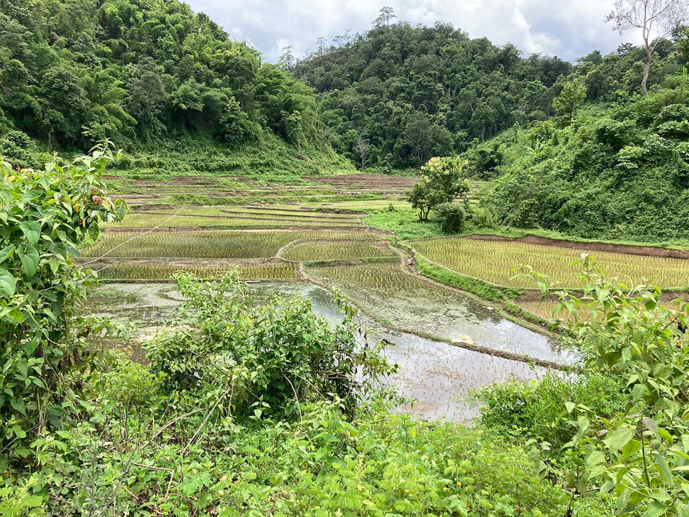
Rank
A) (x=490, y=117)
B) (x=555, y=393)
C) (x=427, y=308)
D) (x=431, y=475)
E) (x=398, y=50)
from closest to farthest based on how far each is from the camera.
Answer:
(x=431, y=475) → (x=555, y=393) → (x=427, y=308) → (x=490, y=117) → (x=398, y=50)

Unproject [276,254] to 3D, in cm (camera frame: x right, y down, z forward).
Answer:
(-260, -16, 1464)

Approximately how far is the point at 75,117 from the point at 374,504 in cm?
3572

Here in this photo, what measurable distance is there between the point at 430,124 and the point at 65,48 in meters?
43.5

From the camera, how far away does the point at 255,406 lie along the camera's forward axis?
11.9 feet

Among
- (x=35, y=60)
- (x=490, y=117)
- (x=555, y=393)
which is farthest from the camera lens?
(x=490, y=117)

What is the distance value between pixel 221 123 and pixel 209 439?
40758mm

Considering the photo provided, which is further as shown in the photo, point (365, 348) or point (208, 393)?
point (365, 348)

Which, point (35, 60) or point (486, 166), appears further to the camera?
point (486, 166)

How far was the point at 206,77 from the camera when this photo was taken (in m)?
40.9

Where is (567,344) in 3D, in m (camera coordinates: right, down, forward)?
(4.08, 1.58, 7.02)

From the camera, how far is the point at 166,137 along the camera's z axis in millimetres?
36500

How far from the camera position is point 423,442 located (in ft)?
9.23

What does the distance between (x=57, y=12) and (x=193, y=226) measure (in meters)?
32.1

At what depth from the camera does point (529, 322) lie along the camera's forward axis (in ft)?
29.5

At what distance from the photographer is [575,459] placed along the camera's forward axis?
1.53 metres

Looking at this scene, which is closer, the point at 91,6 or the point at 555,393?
the point at 555,393

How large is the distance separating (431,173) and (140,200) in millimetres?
16519

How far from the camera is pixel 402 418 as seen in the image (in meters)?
2.80

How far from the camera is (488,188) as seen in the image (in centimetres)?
2280

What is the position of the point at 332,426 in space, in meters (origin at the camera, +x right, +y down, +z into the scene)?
(-0.06, 0.91, 2.07)

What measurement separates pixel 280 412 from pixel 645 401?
2912mm

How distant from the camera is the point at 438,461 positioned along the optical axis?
2.60 m
